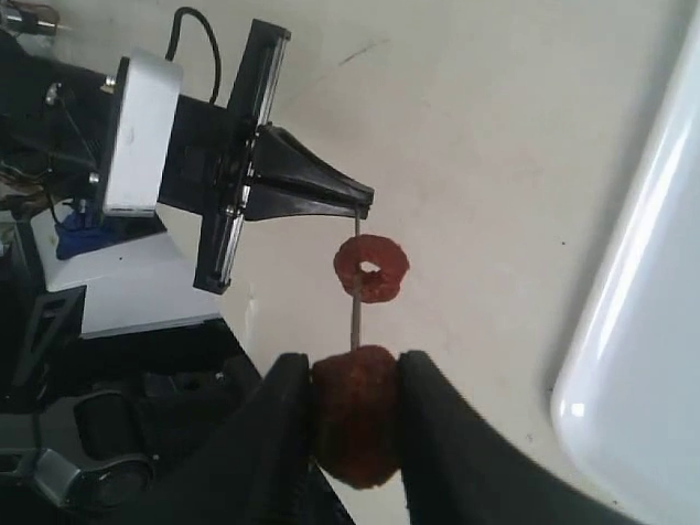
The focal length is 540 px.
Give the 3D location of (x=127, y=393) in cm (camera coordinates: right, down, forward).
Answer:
(-21.1, 12.4, 52.4)

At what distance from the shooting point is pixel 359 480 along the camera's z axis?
0.11 meters

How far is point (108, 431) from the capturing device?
47.8cm

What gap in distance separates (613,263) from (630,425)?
0.261 feet

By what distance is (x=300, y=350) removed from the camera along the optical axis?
1.681 ft

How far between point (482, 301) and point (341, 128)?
0.657 ft

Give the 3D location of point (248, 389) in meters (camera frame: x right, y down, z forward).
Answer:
(-0.102, 0.127, 0.551)

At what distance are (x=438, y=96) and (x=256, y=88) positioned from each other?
0.476 ft

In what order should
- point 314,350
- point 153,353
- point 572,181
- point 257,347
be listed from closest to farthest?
point 572,181, point 314,350, point 257,347, point 153,353

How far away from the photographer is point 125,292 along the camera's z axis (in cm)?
125.2

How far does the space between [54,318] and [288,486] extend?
1.31 meters

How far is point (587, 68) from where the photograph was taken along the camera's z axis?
285 mm

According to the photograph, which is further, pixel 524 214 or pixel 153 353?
pixel 153 353

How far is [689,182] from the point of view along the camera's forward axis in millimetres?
246

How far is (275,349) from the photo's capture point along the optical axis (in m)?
0.55

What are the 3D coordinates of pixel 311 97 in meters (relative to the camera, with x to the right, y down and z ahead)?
(-0.035, -0.151, 0.491)

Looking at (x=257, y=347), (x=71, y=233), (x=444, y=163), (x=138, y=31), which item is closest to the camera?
(x=444, y=163)

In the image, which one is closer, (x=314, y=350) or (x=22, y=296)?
(x=314, y=350)

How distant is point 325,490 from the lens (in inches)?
20.63

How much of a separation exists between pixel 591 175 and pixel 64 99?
0.29 metres

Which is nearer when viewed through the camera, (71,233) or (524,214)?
(524,214)

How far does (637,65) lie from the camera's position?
0.868 feet

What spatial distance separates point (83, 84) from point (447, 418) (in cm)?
30.0
